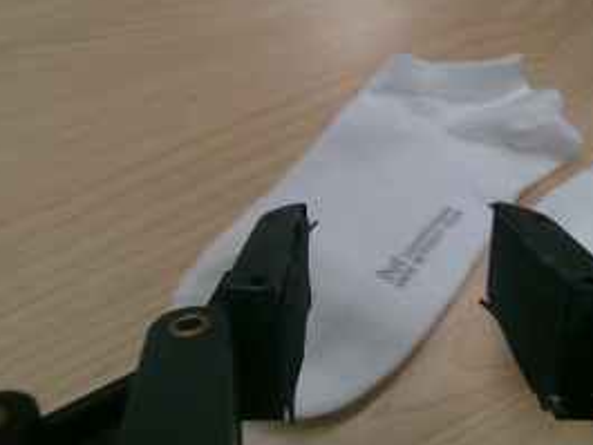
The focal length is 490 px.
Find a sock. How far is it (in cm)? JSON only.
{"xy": [446, 137], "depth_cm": 20.4}
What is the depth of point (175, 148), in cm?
20.5
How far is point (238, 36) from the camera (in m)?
0.245
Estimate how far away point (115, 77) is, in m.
0.227
